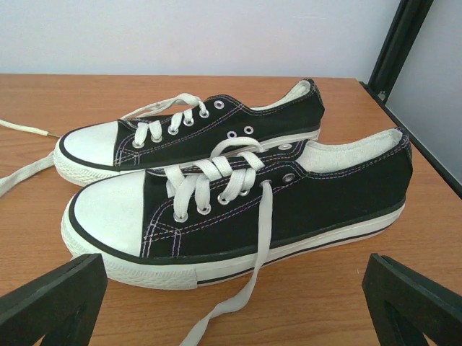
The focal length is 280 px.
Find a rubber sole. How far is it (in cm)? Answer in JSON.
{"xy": [175, 277], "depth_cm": 17.2}
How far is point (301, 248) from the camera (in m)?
0.197
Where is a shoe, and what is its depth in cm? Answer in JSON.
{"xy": [98, 151], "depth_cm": 23.2}
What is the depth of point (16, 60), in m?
0.411
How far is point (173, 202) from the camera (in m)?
0.189
